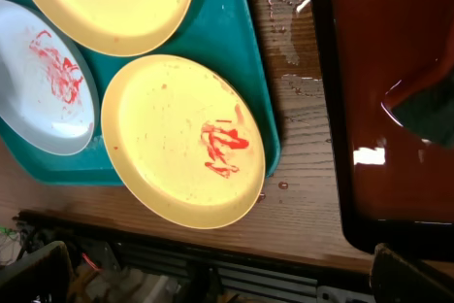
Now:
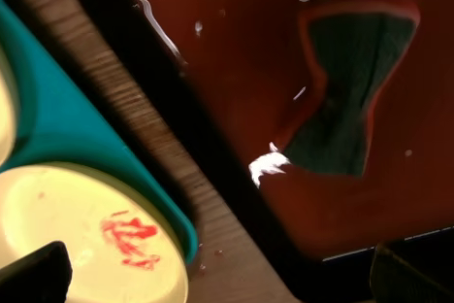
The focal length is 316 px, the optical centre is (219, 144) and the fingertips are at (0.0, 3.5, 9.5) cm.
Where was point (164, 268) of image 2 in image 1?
[238, 179]
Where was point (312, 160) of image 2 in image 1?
[416, 122]
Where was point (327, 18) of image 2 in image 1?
out of view
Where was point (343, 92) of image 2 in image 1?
out of view
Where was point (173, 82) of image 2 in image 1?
[328, 23]
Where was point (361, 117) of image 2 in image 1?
out of view
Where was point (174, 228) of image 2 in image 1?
[264, 148]
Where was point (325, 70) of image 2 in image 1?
out of view
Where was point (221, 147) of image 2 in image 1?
[338, 91]
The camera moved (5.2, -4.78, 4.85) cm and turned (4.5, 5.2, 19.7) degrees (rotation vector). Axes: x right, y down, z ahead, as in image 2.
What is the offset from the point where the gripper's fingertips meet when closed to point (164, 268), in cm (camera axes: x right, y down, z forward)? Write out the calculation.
In image 1: (238, 179)
Lens distortion: small
Corrected for the turn = (238, 179) rotated by (-4.5, -5.2, -19.7) degrees = (225, 200)
Disparity in y = 200 - 268 = -68 px
Pixels from centre = 200 - 144 = 56 px
Depth = (focal length * move down - pixels from centre * move ahead) / disparity = (316 * (-4.78) - 56 * 4.85) / (-68) = (-1510.48 - 271.6) / (-68) = -1782.08 / (-68) = 26.2 cm
Right of the camera = (x - centre x) * depth / focal length = (164 - 219) * 26.2 / 316 = -4.6 cm
Down from the camera = (y - centre y) * depth / focal length = (268 - 144) * 26.2 / 316 = 10.3 cm
Offset = (right, down, depth) - fingertips = (-4.6, 10.3, 26.2) - (0.0, 3.5, 9.5) = (-4.6, 6.8, 16.7) cm
If I closed now, would that point be between the fingertips? no
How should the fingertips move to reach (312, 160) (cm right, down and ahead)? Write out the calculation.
In image 1: (416, 122)
Lens distortion: small
Corrected for the turn = (416, 122) rotated by (-4.5, -5.2, -19.7) degrees = (364, 90)
Disparity in y = 90 - 160 = -70 px
Pixels from centre = 90 - 144 = -54 px
Depth = (focal length * move down - pixels from centre * move ahead) / disparity = (316 * (-4.78) - (-54) * 4.85) / (-70) = (-1510.48 - (-261.9)) / (-70) = -1248.58 / (-70) = 17.8 cm
Right of the camera = (x - centre x) * depth / focal length = (312 - 219) * 17.8 / 316 = 5.2 cm
Down from the camera = (y - centre y) * depth / focal length = (160 - 144) * 17.8 / 316 = 0.9 cm
Offset = (right, down, depth) - fingertips = (5.2, 0.9, 17.8) - (0.0, 3.5, 9.5) = (5.2, -2.6, 8.3) cm
If I closed now, would that point be between the fingertips? no
